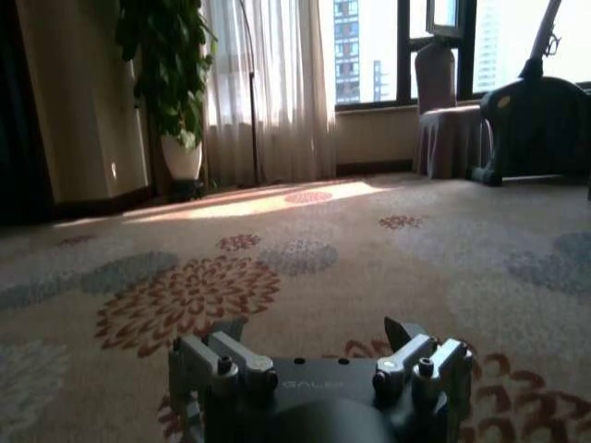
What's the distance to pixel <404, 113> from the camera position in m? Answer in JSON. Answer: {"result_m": 2.92}
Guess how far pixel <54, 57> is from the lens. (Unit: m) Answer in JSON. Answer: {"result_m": 2.06}
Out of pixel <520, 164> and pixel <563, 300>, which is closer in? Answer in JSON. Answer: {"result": "pixel <563, 300>"}
